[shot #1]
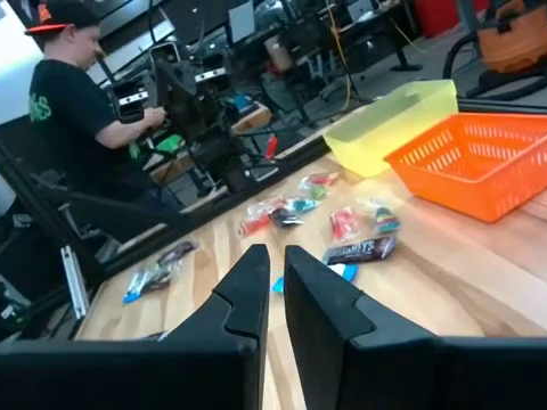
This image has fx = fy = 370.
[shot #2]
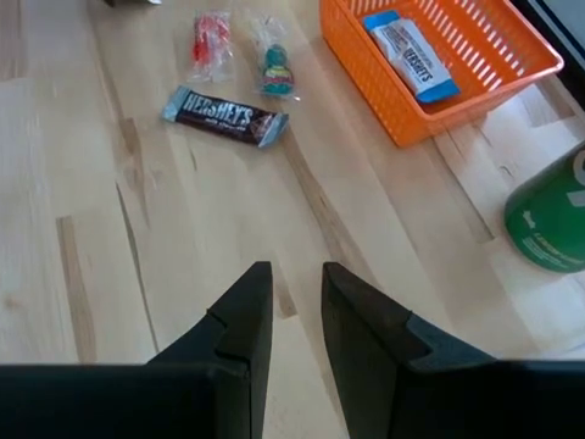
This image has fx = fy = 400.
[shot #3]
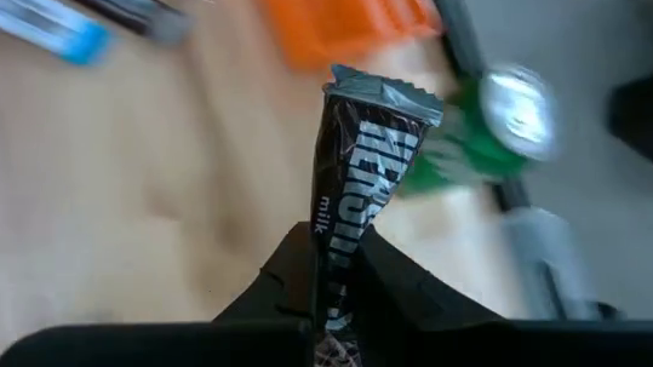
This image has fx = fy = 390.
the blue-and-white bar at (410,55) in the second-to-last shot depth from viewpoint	31.3 centimeters
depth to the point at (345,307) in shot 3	9.3 centimeters
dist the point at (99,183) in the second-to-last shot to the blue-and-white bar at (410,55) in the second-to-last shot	25.1 centimeters
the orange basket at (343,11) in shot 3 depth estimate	33.9 centimeters
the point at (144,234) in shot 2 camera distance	25.5 centimeters
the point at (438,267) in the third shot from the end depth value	34.6 centimeters
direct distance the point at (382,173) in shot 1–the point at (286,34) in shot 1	384.2 centimeters
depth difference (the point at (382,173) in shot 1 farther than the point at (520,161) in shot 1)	22.7 centimeters
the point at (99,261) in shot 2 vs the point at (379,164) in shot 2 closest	the point at (99,261) in shot 2
